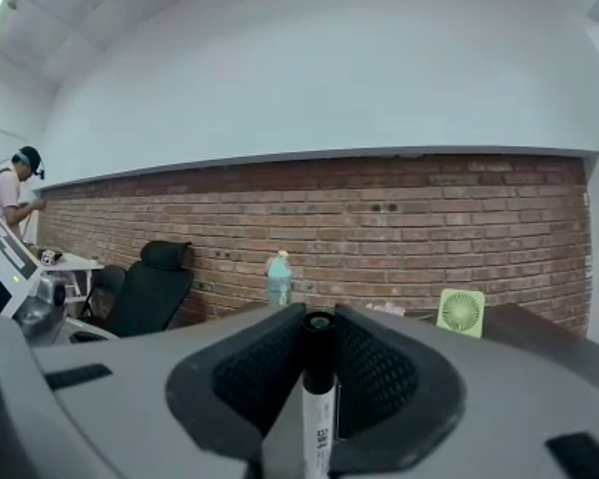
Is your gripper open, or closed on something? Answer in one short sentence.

It is closed on a marker held between the fingers.

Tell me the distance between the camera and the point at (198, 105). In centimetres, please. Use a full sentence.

The point at (198, 105) appears at a camera distance of 104.4 centimetres.

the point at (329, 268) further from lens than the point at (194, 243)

No

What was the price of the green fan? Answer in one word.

Unknown

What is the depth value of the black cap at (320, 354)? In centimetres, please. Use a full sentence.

In camera coordinates, the black cap at (320, 354) has a depth of 11.0 centimetres.

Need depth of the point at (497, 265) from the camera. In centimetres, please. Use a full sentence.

The point at (497, 265) lies at roughly 75.4 centimetres from the camera.

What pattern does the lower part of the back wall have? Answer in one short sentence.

It has a pattern of reddish-brown bricks laid in rows.

